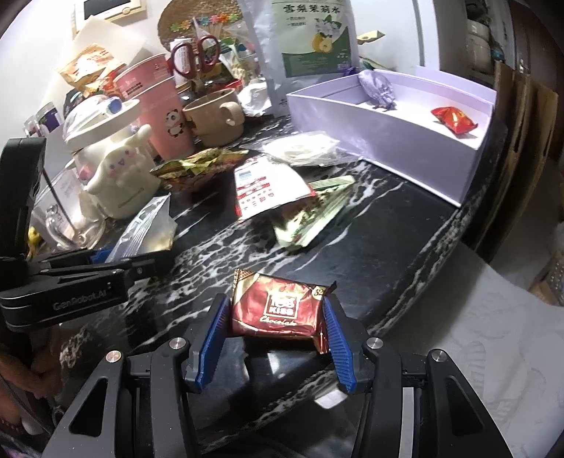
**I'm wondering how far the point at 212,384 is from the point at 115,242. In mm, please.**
~217 mm

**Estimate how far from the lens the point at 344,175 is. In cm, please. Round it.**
~21 cm

